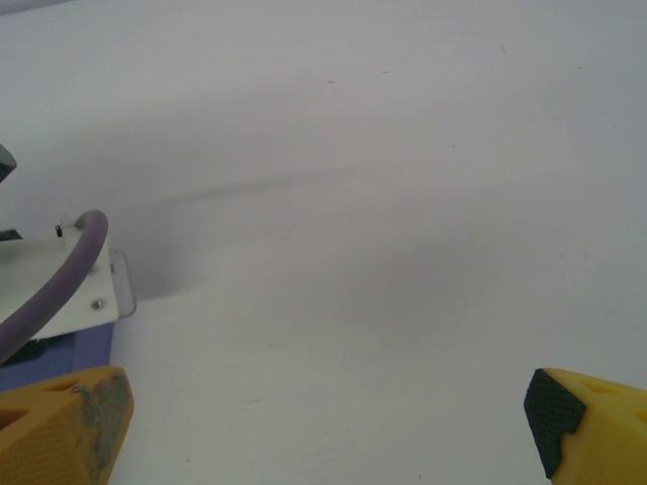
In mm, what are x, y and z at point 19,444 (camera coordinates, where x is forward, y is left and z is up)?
(64, 50, -33)

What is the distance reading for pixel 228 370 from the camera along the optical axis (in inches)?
10.24

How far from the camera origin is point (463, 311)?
254 mm

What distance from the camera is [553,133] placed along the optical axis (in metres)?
0.304

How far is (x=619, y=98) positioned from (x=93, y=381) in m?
0.388

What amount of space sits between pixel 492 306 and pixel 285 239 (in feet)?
0.494

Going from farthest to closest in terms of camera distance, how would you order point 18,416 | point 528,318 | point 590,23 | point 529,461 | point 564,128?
1. point 590,23
2. point 564,128
3. point 528,318
4. point 529,461
5. point 18,416

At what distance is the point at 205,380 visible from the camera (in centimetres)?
25.9

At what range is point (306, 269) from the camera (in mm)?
284

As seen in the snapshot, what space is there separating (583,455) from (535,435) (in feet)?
0.060

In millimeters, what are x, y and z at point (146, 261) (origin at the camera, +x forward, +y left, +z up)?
(307, 140, -15)

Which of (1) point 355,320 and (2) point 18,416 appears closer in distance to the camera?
(2) point 18,416

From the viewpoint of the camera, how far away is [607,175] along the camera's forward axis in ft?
0.923

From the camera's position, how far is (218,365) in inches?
10.33

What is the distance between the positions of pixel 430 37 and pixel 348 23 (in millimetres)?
85

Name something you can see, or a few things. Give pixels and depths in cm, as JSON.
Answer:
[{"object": "bench", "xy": [354, 202], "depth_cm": 30.2}]

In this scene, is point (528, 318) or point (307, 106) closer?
point (528, 318)

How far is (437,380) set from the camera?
0.238m
